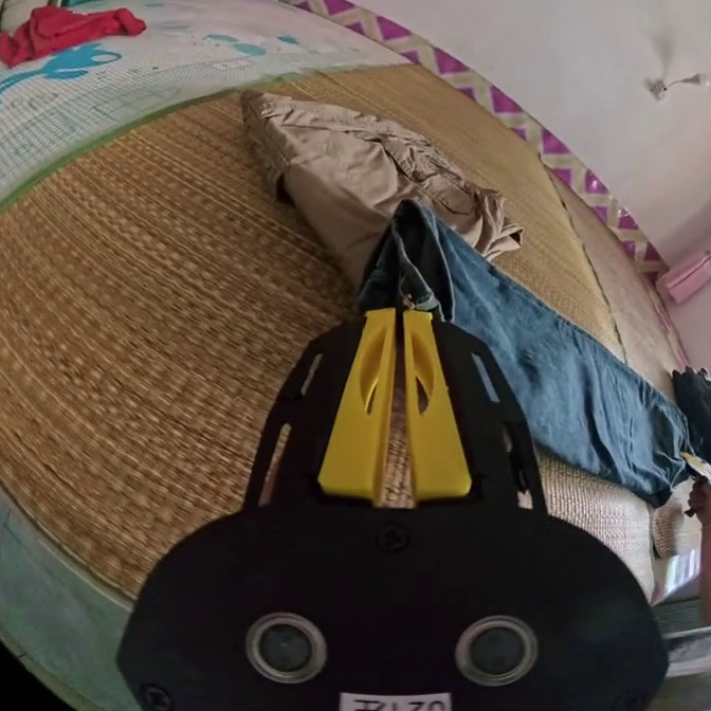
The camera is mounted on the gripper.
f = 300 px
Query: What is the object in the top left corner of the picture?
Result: A crumpled red cloth
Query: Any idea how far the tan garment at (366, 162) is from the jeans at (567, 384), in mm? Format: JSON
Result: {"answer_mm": 525}
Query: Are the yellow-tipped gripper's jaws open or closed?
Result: The gripper's jaws are nearly closed.
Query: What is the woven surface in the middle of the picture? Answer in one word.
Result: Mat
